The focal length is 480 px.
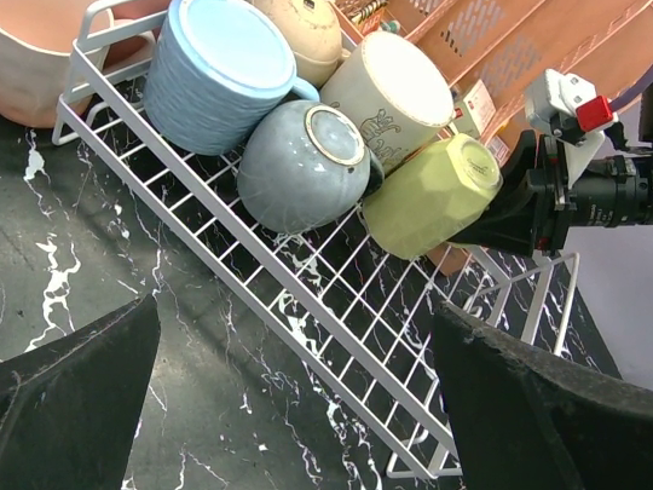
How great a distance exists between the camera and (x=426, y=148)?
0.420m

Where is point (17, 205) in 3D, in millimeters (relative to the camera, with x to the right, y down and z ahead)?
(-222, -29, 326)

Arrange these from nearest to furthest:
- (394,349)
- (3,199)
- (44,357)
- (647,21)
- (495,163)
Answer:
1. (44,357)
2. (3,199)
3. (495,163)
4. (394,349)
5. (647,21)

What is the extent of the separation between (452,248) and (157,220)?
32.4cm

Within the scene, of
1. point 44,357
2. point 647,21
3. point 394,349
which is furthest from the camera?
point 647,21

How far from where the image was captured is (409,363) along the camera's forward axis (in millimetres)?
480

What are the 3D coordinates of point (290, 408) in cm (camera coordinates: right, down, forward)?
(-2.9, 13.3, 38.3)

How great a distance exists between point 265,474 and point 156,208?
0.212 m

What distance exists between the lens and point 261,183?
35.1 centimetres

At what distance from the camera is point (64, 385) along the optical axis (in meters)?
0.088

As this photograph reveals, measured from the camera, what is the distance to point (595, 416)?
0.221ft

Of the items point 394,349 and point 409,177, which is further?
point 394,349

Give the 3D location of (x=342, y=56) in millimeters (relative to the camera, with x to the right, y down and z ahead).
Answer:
(15, -175, 442)

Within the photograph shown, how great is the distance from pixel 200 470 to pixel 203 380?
0.204 ft

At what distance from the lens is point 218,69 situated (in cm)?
31.3

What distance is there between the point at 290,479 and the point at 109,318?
288mm

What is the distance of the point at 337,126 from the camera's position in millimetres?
358

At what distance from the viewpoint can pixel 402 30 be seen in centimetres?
74.1

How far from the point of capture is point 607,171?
1.257 feet

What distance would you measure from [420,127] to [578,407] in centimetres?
34.1

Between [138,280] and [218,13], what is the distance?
20.6 cm

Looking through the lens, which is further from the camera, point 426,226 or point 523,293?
point 523,293

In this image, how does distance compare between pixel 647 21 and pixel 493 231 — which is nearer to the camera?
pixel 493 231
